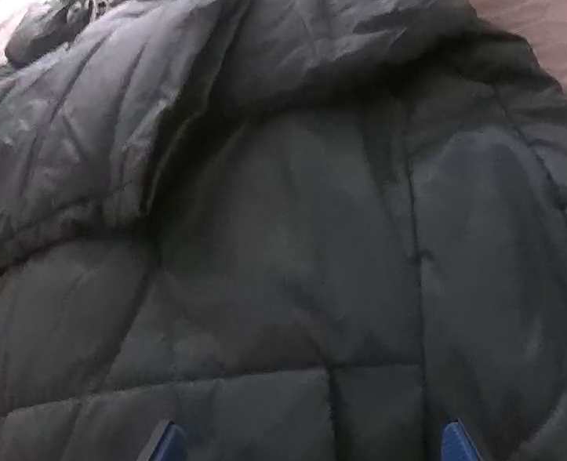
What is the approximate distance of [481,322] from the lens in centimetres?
12.8

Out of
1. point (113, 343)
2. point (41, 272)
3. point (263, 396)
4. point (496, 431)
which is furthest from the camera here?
point (41, 272)

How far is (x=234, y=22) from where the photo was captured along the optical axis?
0.206m

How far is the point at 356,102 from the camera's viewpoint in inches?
7.59

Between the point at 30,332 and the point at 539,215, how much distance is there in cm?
20.8

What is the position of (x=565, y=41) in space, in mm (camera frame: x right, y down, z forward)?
(147, -108, 215)

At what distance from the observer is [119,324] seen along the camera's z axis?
170 millimetres

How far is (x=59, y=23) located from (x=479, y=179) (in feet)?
1.330

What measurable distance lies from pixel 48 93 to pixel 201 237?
0.157m

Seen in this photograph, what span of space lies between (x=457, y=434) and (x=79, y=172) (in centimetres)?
18.5

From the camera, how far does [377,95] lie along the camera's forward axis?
0.633 feet

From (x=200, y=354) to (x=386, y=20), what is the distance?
0.507ft

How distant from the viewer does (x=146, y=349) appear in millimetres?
160

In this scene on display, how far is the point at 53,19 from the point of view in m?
0.395

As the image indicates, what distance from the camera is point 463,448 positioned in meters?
0.091

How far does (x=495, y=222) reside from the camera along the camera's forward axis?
0.140 metres

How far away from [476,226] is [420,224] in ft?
0.059

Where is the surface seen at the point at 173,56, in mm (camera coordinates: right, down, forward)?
(-49, -80, 205)

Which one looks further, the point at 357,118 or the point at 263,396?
the point at 357,118

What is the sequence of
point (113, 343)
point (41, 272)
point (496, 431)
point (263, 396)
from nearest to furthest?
1. point (496, 431)
2. point (263, 396)
3. point (113, 343)
4. point (41, 272)

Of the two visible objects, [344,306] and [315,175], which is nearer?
[344,306]

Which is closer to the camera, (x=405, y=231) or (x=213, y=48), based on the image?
(x=405, y=231)

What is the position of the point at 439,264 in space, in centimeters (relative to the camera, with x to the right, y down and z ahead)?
(4.7, 1.0, 14.1)
